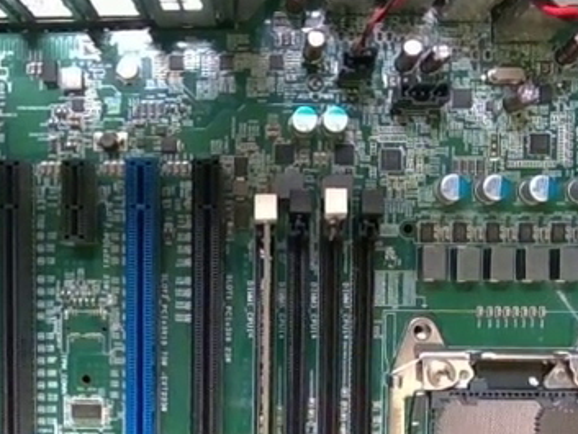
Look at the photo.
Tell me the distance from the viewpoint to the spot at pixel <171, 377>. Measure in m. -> 0.201 meters
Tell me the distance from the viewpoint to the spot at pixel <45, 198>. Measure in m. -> 0.204 meters
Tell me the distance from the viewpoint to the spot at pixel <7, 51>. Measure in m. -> 0.207 meters
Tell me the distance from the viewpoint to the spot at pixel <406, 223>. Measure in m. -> 0.208 meters
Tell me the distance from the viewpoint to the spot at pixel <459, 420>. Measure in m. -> 0.203 meters
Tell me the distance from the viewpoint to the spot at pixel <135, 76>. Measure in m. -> 0.207 meters
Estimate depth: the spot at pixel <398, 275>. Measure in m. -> 0.207 meters
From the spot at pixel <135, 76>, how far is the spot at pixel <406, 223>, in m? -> 0.098 meters
